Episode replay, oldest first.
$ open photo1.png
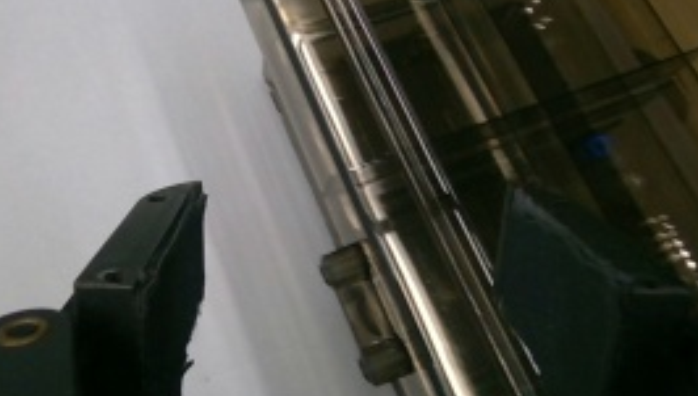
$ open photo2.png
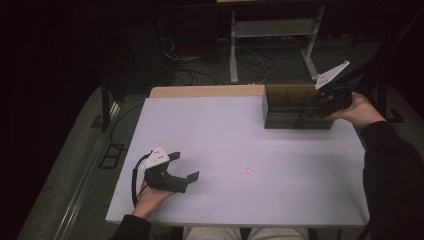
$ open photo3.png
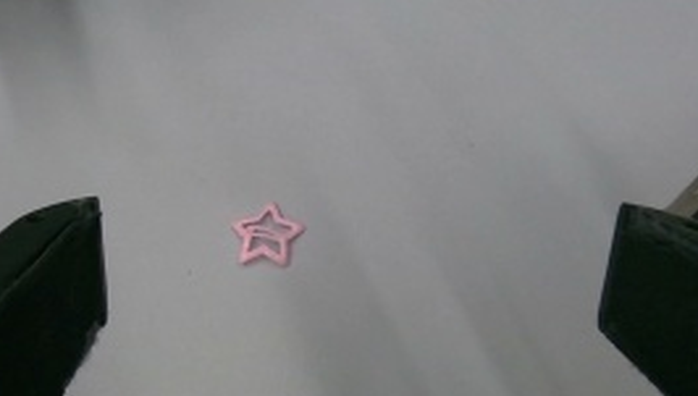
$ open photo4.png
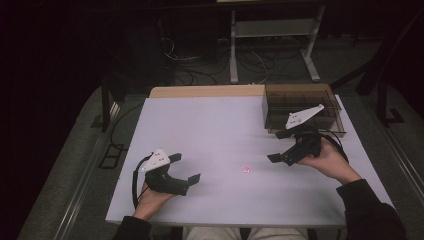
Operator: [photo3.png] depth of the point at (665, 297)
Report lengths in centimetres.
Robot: Around 8 centimetres
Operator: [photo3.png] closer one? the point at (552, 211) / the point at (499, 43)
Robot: The point at (552, 211)
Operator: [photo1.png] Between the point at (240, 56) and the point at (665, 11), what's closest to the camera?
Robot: The point at (665, 11)
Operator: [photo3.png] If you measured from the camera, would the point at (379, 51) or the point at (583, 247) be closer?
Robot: The point at (583, 247)
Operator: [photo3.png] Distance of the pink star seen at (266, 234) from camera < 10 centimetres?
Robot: No
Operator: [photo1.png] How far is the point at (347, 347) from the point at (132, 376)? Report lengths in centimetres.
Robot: Around 16 centimetres
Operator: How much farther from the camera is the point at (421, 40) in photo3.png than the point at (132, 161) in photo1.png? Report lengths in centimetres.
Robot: 4 centimetres
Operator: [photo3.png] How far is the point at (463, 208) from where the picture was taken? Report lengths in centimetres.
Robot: Around 23 centimetres
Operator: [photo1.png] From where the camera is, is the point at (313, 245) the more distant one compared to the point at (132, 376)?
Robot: Yes
